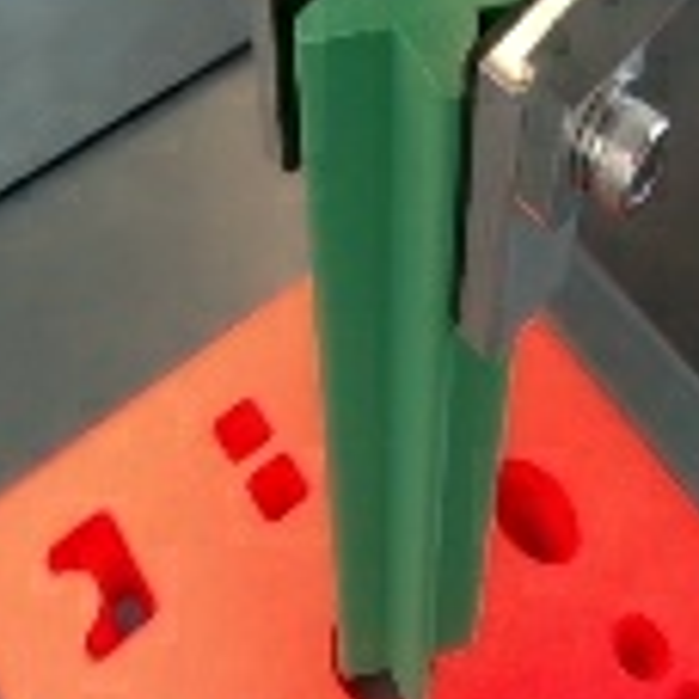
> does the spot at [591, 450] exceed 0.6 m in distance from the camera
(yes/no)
No
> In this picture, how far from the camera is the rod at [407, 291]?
Approximately 0.148 m
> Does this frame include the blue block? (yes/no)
No
